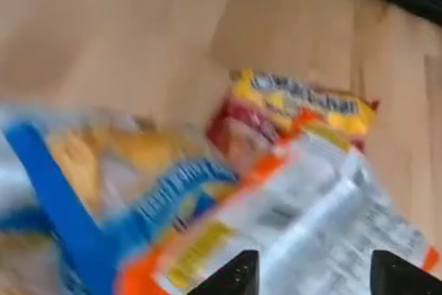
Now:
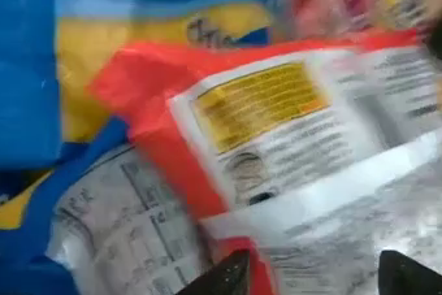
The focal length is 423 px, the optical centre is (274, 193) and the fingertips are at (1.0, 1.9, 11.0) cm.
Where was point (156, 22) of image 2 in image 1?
[159, 235]
